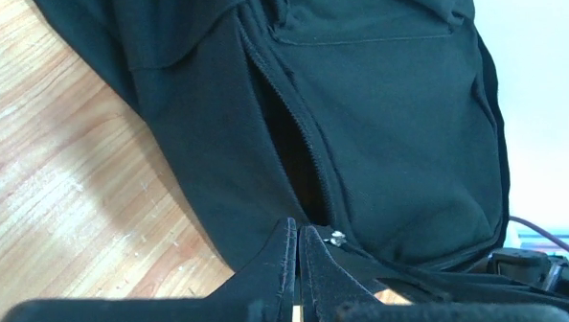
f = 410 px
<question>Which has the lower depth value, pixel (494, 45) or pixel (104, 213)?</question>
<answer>pixel (104, 213)</answer>
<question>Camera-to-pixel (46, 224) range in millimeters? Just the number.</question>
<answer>206</answer>
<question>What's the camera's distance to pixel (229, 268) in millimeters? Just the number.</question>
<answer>282</answer>
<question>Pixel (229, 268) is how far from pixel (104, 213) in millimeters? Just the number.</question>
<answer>93</answer>
